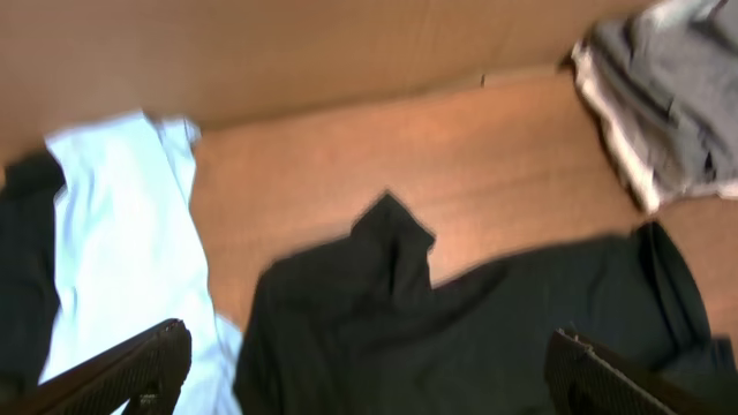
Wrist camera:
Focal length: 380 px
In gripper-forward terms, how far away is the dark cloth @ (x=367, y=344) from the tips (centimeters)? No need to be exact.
About 25 cm, forward only.
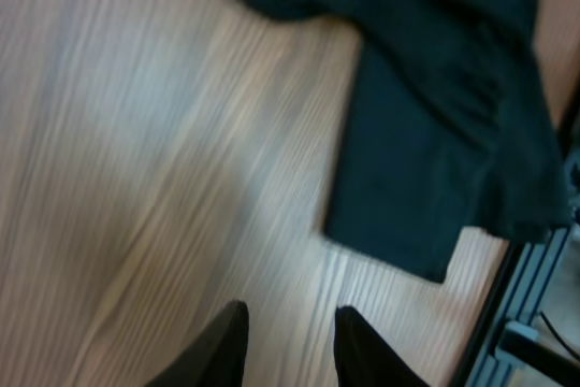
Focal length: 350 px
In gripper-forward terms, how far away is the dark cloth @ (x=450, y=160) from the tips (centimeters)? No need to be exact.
About 26 cm, forward only.
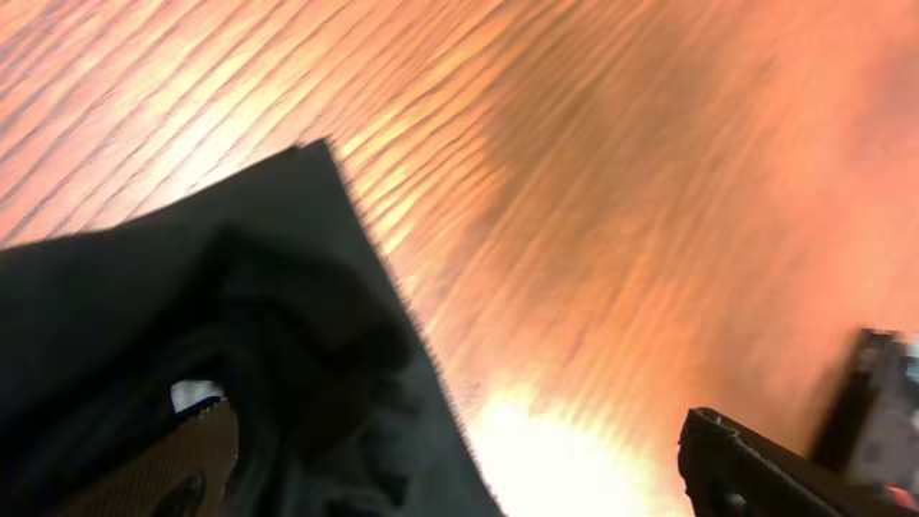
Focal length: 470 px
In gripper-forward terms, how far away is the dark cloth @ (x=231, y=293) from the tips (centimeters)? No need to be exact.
About 10 cm, forward only.
